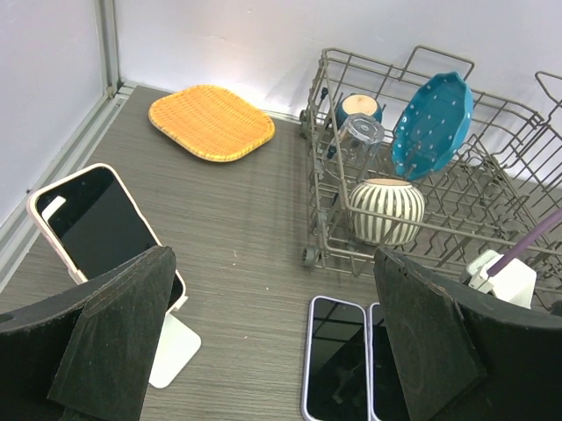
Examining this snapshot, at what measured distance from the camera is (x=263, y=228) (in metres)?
0.518

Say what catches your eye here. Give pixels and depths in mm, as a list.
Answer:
- white phone stand (176, 349): 365 mm

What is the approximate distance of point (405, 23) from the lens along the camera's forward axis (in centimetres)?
63.3

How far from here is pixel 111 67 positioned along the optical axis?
67.8cm

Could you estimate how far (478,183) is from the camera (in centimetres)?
75.6

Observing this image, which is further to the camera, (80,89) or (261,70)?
(261,70)

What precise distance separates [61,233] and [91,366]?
0.720ft

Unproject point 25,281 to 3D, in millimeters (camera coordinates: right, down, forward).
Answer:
(-284, 77, 377)

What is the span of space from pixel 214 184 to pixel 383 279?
1.462 feet

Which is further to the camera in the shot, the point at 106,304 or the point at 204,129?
the point at 204,129

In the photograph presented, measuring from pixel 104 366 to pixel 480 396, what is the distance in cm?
9.0

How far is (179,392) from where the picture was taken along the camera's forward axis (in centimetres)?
34.5

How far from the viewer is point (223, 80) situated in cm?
72.1

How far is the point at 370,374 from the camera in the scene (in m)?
0.396

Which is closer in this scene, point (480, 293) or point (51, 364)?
point (51, 364)

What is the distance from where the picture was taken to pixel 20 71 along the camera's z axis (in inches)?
17.23

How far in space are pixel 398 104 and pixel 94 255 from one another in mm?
675

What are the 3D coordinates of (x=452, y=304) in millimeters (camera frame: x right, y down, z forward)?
(42, 23, 85)
